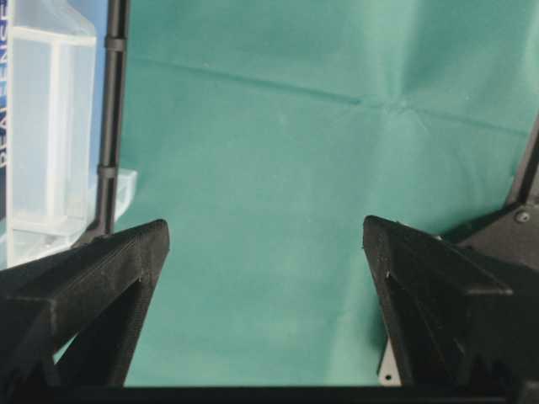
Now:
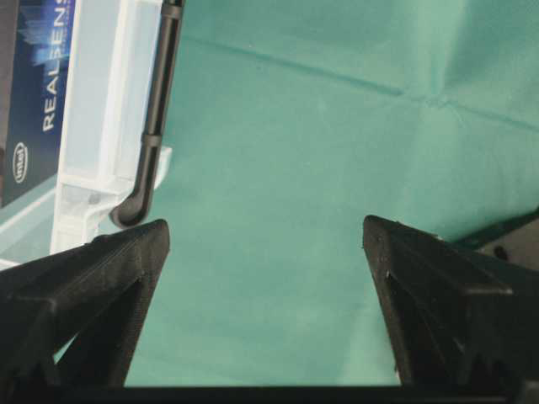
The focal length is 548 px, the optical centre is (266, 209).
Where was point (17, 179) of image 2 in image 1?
out of view
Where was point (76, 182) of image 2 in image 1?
[25, 226]
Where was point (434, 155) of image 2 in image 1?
[398, 159]
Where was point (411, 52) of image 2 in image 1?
[366, 60]
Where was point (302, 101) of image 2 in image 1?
[263, 116]
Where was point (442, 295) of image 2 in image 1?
on the gripper
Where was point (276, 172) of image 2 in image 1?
[243, 187]
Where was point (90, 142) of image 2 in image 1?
[36, 187]
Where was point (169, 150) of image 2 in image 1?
[134, 173]
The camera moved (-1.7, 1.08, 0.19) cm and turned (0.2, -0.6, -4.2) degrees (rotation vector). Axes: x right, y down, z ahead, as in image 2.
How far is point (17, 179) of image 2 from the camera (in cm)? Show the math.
Same point in image 1: out of view, so can't triangulate
Estimated depth ~ 26.6 cm
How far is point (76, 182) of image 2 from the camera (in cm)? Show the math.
Same point in image 1: (25, 226)
Lens distortion: small
Corrected for the turn = (25, 226) rotated by (-0.2, 0.6, 4.2) degrees = (31, 210)
Parallax in x = 31 - 76 = -45 px
Pixels from centre = 31 - 266 = -235 px
Depth = (focal length * move right - pixels from centre * move ahead) / parallax = (548 * (-1.7) - (-235) * 0.19) / (-45) = (-931.6 - (-44.65)) / (-45) = -886.95 / (-45) = 19.7 cm
